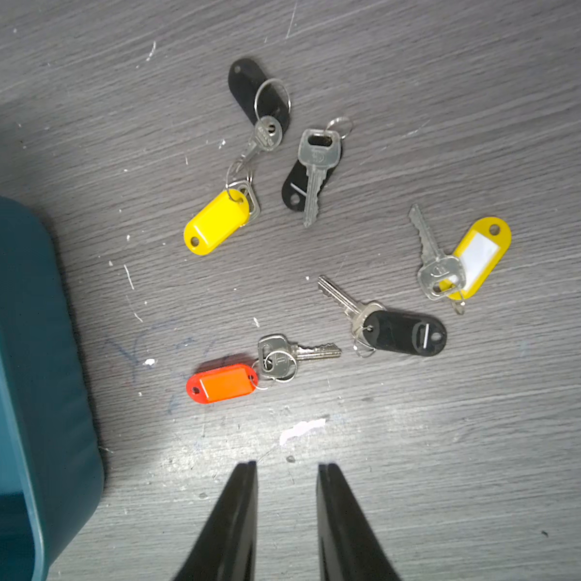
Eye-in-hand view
what length is the yellow tag at column 221, row 219
4.9 centimeters
Give me the range from the camera to the yellow tag at column 221, row 219.
20.4 centimeters
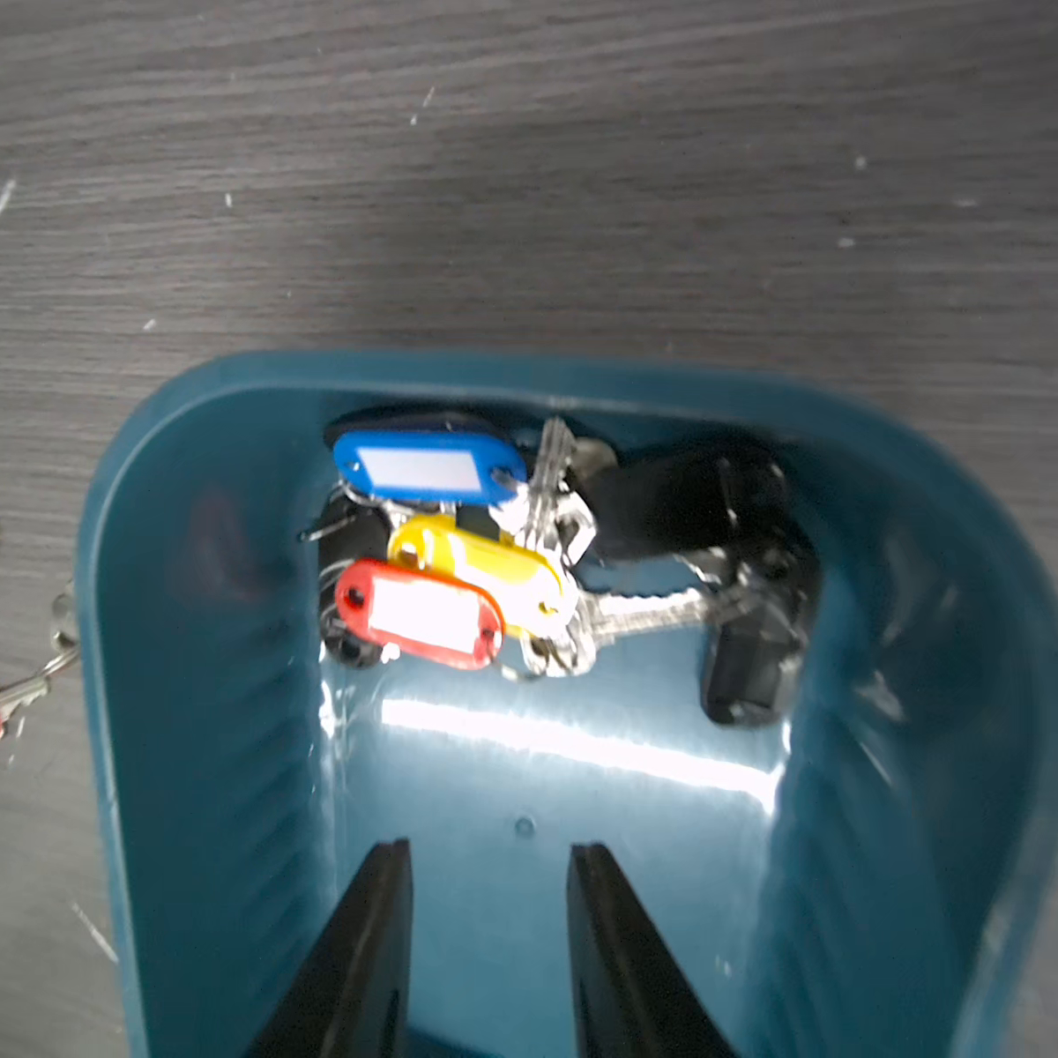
what length is the red-tagged key at column 416, row 611
4.5 centimeters
Give me the range from the camera to the red-tagged key at column 416, row 611.
14.7 centimeters
